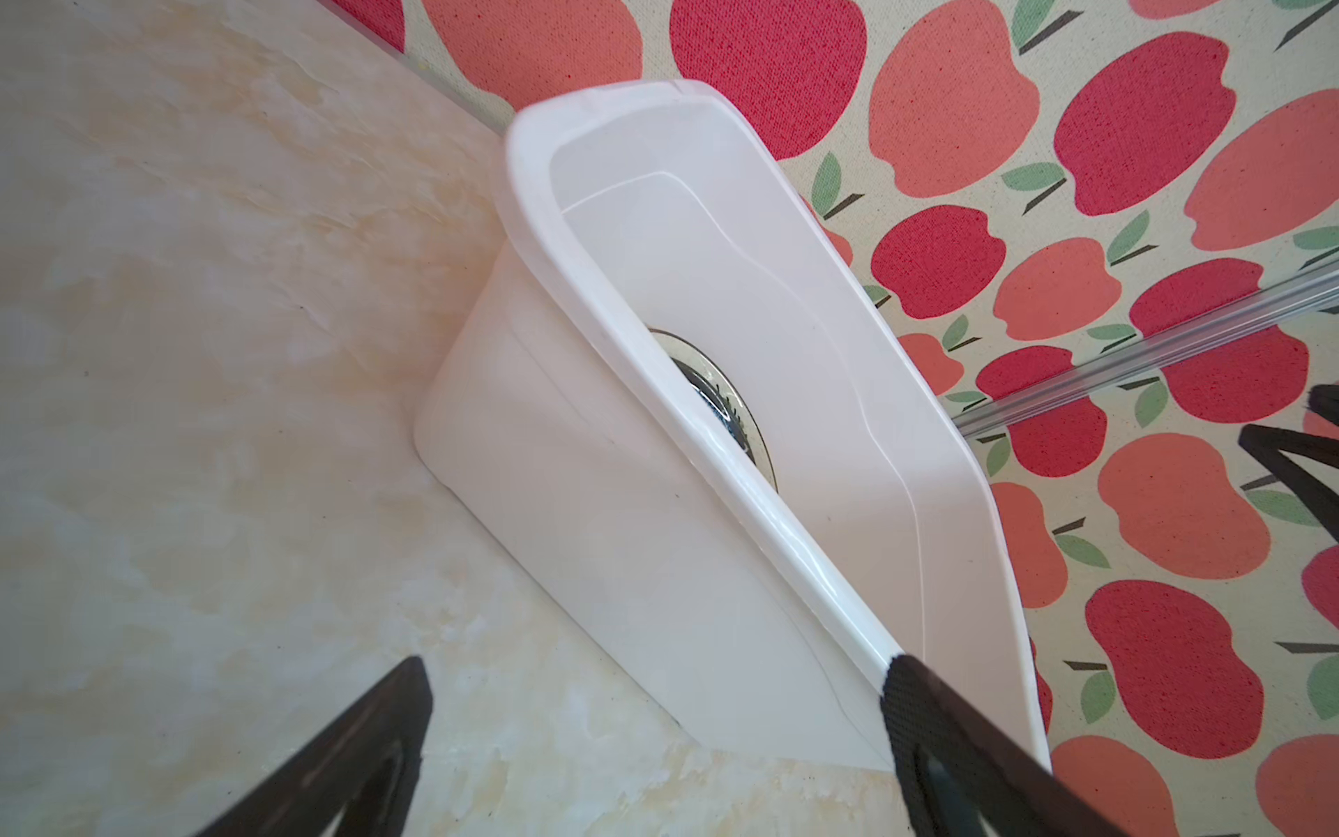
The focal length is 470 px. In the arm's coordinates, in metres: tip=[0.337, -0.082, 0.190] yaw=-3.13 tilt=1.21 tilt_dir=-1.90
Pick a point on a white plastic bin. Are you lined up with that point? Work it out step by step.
White plastic bin: at (746, 591)
Spot straight below the gripper: (395, 719)
Gap right in the picture ≈ 0.078 m
Gap up in the picture ≈ 0.037 m
Picture right, in the arm's axes = (cos(yaw), sin(yaw)) = (cos(-3.13), sin(-3.13)) = (-1.000, -0.012)
Picture up, in the arm's axes = (-sin(yaw), cos(yaw)) = (0.012, -1.000)
Move = gap right × picture right + gap up × picture up = 0.078 × (-1.000, -0.012) + 0.037 × (0.012, -1.000) = (-0.078, -0.038) m
Goal = tip + move = (0.337, -0.082) + (-0.078, -0.038) = (0.259, -0.120) m
Length of the move = √((-0.078)² + (-0.038)²) = 0.087 m
Lined up (within 0.02 m)? 0.087 ≥ 0.02, so no
